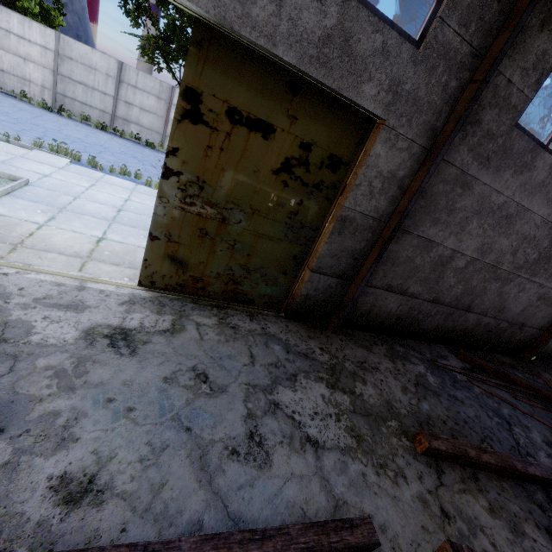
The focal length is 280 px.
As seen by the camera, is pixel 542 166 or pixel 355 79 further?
pixel 542 166

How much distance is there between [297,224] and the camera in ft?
16.2

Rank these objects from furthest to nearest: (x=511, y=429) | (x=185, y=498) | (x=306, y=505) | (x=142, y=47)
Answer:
1. (x=142, y=47)
2. (x=511, y=429)
3. (x=306, y=505)
4. (x=185, y=498)

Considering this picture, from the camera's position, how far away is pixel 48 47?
14.5 meters

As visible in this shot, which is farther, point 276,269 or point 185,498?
point 276,269

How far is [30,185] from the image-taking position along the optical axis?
22.1 feet

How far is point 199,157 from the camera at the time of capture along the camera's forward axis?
4.00 m

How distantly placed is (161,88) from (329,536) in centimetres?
2106

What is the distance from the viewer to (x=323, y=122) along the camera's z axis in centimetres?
419

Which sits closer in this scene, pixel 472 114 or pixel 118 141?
pixel 472 114

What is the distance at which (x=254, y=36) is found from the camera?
330cm

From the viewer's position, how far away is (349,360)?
533 centimetres

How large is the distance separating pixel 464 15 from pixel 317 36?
7.02 feet

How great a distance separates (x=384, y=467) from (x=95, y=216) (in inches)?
297

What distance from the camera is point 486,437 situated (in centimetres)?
492

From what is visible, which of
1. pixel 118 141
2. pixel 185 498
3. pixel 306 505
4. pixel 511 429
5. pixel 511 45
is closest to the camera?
pixel 185 498

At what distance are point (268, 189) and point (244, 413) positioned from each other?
3.31 m

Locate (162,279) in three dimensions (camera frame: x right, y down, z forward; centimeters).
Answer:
(-198, 5, 481)

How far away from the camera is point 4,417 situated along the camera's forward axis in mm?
2473

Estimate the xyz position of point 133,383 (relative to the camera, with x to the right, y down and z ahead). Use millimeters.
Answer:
(-1666, 1253, 3221)

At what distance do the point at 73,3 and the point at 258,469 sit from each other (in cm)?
10612

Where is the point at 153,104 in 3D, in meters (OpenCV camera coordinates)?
(-7.49, -10.51, 16.94)

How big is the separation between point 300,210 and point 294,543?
4.22 meters
